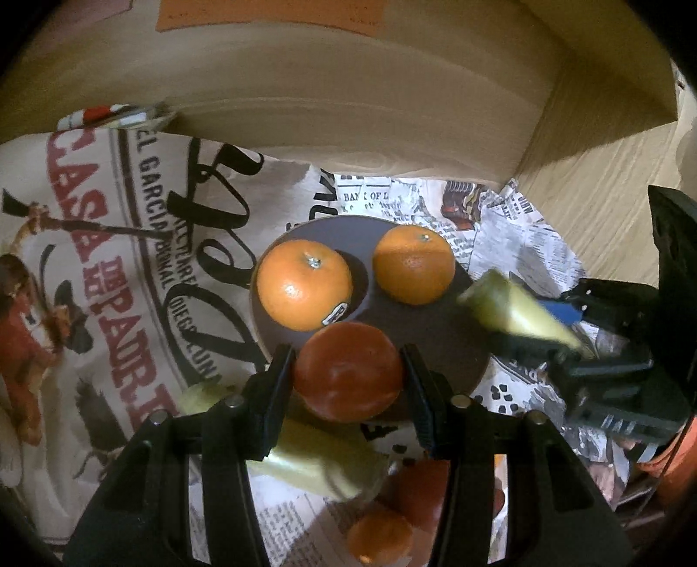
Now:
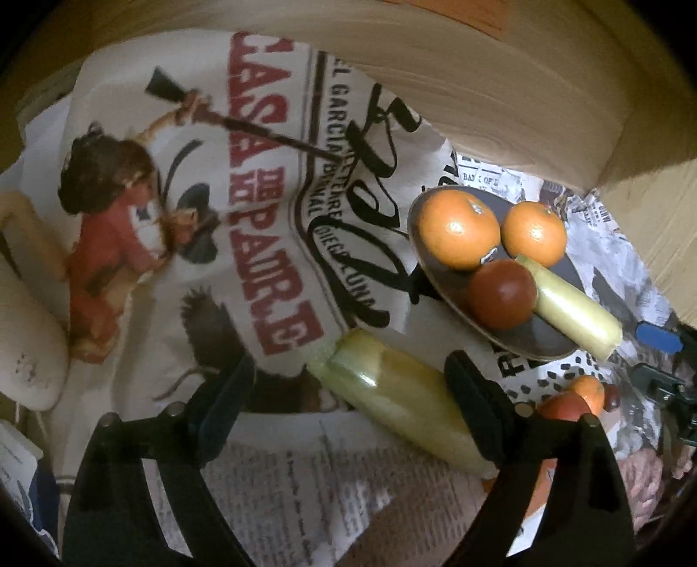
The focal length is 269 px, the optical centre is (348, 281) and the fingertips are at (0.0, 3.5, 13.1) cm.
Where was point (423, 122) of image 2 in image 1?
[267, 159]
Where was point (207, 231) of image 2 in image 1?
[80, 324]
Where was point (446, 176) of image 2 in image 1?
[318, 204]
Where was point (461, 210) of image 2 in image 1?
[296, 268]
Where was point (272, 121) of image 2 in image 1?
[97, 215]
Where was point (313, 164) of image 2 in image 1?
[145, 245]
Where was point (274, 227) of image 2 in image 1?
[134, 306]
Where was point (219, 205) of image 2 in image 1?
[80, 300]
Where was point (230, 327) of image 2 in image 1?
[109, 413]
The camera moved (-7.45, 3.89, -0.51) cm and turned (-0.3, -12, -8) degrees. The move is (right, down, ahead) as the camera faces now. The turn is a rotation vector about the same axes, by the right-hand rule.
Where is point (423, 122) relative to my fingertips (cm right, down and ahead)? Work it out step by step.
In image 1: (267, 159)
Lens distortion: too large to triangulate
Depth by eye ≈ 19.8 cm
Right of the camera ≈ 6.6 cm
Down from the camera ≈ -13.9 cm
From the fingertips = (right, down, depth) - fingertips = (6.6, -13.9, 19.8) - (0.0, 3.5, 13.1) = (6.6, -17.4, 6.7) cm
If I closed now, would that point be between the fingertips? no
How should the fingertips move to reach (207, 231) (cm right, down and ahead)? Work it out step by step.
In image 1: (80, 324)
Lens distortion: too large to triangulate
Depth by eye ≈ 16.4 cm
Right of the camera ≈ -9.7 cm
Down from the camera ≈ -3.4 cm
From the fingertips = (right, down, depth) - fingertips = (-9.7, -3.4, 16.4) - (0.0, 3.5, 13.1) = (-9.7, -6.9, 3.3) cm
If I closed now, would that point be between the fingertips? no
